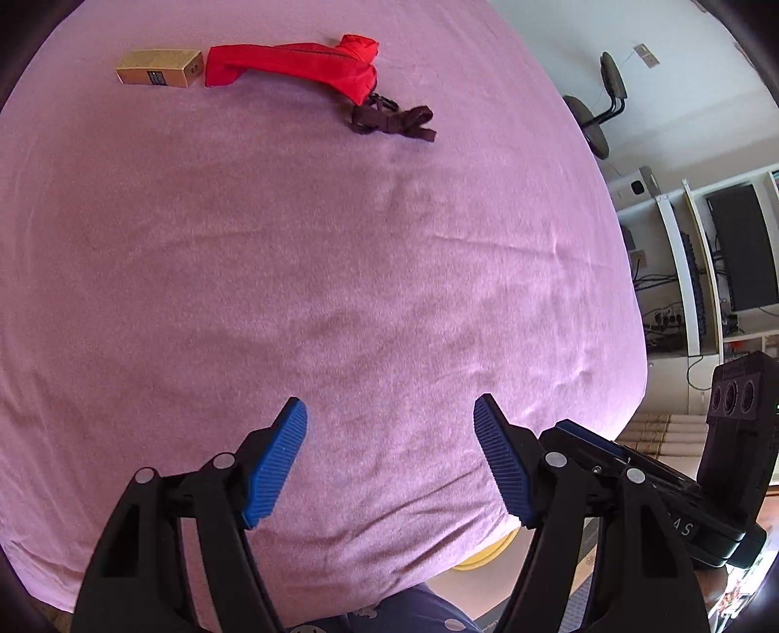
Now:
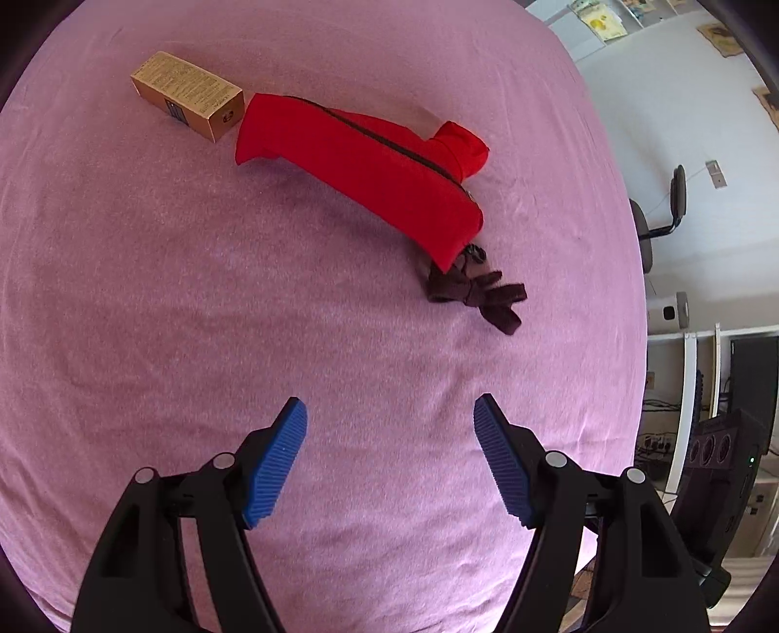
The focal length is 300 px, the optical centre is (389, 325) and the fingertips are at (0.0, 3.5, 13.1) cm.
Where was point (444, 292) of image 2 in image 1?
[364, 117]
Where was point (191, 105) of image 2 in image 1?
[169, 66]
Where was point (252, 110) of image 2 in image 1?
[212, 53]
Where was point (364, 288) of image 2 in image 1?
[307, 131]
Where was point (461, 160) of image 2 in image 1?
[358, 52]
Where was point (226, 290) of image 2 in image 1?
[211, 151]
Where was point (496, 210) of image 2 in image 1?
[402, 82]
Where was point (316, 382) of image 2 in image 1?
[282, 188]
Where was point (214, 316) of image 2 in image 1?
[204, 167]
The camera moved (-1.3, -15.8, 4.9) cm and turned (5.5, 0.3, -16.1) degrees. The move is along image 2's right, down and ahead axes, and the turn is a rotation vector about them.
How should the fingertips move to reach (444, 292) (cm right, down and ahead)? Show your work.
Same point in image 1: (364, 117)
Lens distortion: too large to triangulate
Depth by eye ≈ 21.9 cm
Right of the camera = (x - centre x) * depth / focal length = (444 - 389) * 21.9 / 300 = 4.0 cm
Down from the camera = (y - centre y) * depth / focal length = (292 - 325) * 21.9 / 300 = -2.4 cm
Offset = (right, down, depth) - fingertips = (4.0, -2.4, 21.9) - (0.0, 3.5, 13.1) = (4.0, -5.9, 8.8) cm
Between the fingers? no
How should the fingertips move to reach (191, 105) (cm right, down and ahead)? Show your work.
Same point in image 1: (169, 66)
Lens distortion: too large to triangulate
Depth by eye ≈ 13.1 cm
Right of the camera ≈ -13.9 cm
Down from the camera ≈ -15.4 cm
Offset = (right, down, depth) - fingertips = (-13.9, -15.4, 13.1) - (0.0, 3.5, 13.1) = (-13.9, -18.9, 0.0) cm
Between the fingers? no
